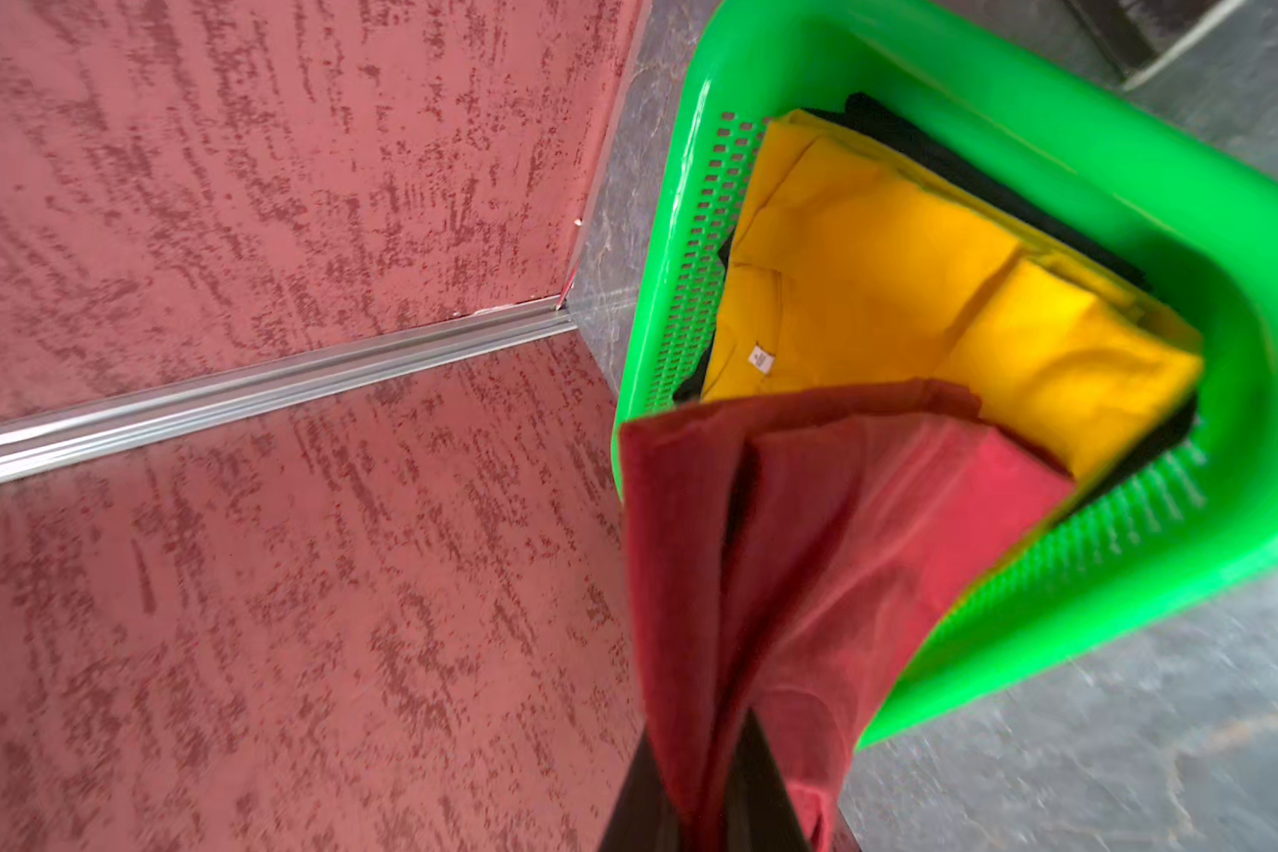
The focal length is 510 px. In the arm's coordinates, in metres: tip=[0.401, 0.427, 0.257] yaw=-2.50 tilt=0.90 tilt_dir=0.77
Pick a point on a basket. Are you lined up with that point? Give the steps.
Basket: at (1238, 255)
Spot straight below the gripper: (1083, 404)
Offset right in the image ≈ 0.024 m
Offset up in the image ≈ 0.061 m
Image right, in the arm's axes = (cos(yaw), sin(yaw)) = (cos(-2.50), sin(-2.50)) = (-0.801, -0.598)
Image up, in the arm's axes = (-sin(yaw), cos(yaw)) = (0.598, -0.801)
Move = offset right × image right + offset up × image up = 0.024 × (-0.801, -0.598) + 0.061 × (0.598, -0.801) = (0.017, -0.063) m
New position = tip + move = (0.401, 0.427) + (0.017, -0.063) = (0.418, 0.364) m
Length of the move = √(0.017² + (-0.063)²) = 0.065 m
Lined up (within 0.02 m)? 0.065 ≥ 0.02, so no
